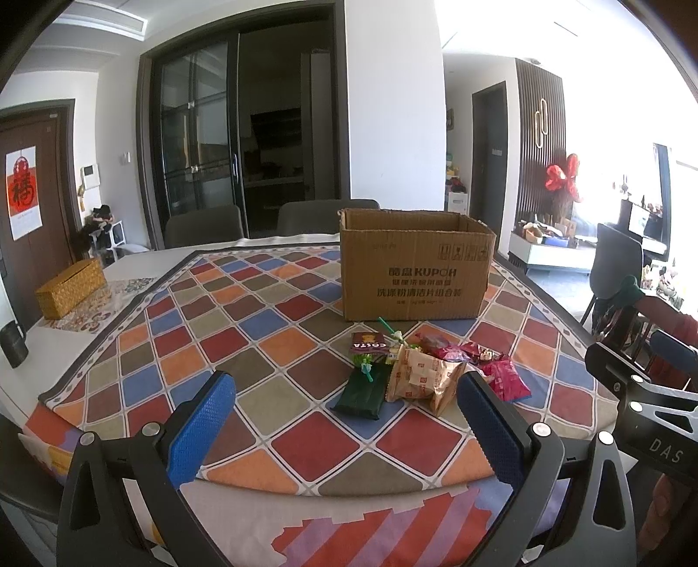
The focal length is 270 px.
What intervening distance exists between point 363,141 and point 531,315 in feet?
4.46

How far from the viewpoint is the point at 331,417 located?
265 millimetres

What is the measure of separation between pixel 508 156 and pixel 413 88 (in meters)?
1.64

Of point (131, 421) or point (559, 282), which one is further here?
point (559, 282)

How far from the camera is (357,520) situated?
16.2cm

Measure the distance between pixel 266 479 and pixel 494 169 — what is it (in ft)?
11.98

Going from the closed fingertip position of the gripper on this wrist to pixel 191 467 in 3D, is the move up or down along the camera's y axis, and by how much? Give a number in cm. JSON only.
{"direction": "down", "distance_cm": 1.9}

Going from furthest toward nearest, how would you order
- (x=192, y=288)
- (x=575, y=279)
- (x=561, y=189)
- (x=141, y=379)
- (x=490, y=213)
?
(x=490, y=213)
(x=575, y=279)
(x=561, y=189)
(x=192, y=288)
(x=141, y=379)

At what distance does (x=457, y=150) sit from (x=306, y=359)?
417.0 cm

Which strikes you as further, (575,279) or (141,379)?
(575,279)

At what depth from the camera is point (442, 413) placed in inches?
10.19

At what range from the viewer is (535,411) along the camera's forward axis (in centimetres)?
23.4

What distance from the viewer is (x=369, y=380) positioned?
0.963 ft

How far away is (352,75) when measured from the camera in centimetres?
115.9

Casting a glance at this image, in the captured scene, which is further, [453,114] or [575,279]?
[453,114]

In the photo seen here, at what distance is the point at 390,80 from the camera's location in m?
1.18

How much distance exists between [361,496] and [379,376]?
0.14 meters

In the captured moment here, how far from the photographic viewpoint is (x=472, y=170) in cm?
306.7

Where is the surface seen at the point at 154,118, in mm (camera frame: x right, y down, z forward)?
(-1413, -1318, 1265)

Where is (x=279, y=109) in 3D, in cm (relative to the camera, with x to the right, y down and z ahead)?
(-86.0, -242.7, 278.2)

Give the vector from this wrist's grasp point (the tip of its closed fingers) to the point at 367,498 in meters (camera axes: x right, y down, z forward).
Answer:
(0.019, 0.137, 0.050)

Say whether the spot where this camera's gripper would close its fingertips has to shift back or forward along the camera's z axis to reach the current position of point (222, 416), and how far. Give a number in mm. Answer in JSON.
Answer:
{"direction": "back", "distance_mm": 41}

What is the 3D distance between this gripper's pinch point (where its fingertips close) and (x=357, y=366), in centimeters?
20.0

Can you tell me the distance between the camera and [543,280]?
214.6 cm

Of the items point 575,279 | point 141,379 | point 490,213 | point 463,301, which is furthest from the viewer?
point 490,213

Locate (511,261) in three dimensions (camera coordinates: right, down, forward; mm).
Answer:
(1719, -369, 2381)

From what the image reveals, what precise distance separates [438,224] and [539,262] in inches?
90.35
